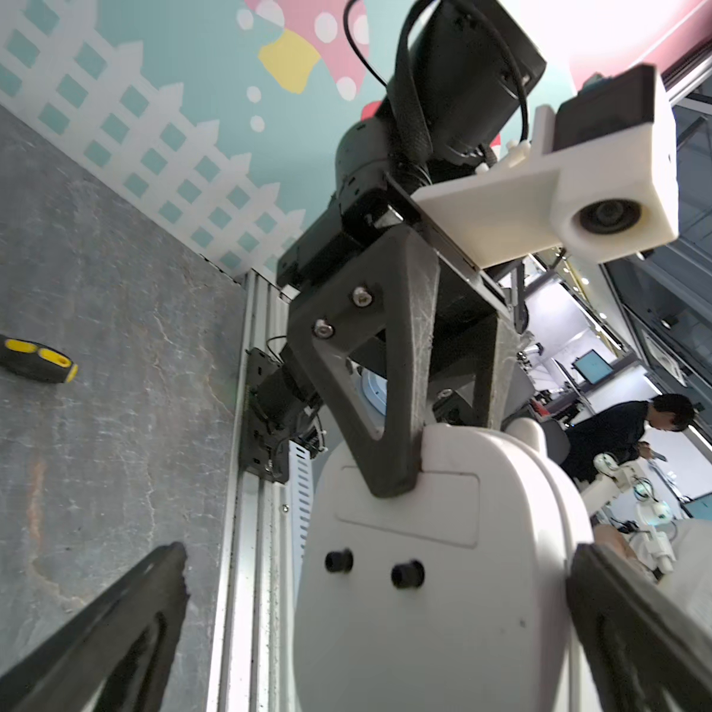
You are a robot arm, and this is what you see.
Operator: How should I move, left or right, to get my gripper in line with the cover plate at (407, 508)?
Robot: right
Operator: how far do I still have to push forward to be even with the cover plate at (407, 508)
(Unit: inches) Roughly is fine. Don't use digits.
Robot: one inch
